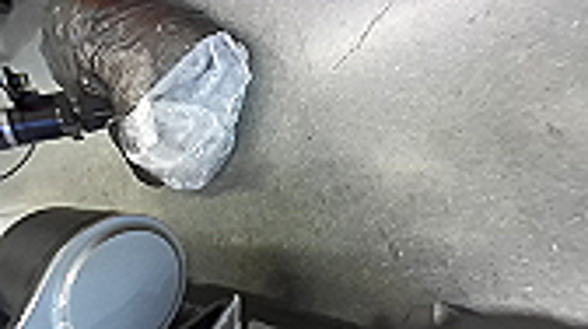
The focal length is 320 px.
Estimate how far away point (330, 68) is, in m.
0.440
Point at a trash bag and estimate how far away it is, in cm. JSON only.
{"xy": [138, 50], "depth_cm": 44.8}
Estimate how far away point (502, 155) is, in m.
0.334
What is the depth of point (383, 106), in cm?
40.3
